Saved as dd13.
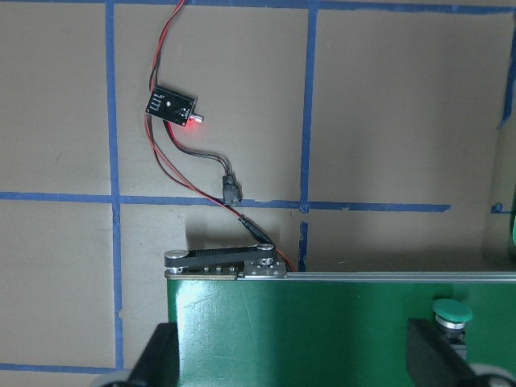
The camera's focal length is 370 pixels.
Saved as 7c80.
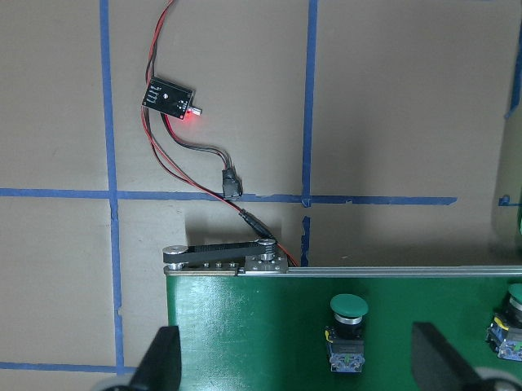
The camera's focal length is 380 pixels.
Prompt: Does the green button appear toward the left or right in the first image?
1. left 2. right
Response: 2

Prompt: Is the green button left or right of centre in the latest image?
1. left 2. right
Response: 2

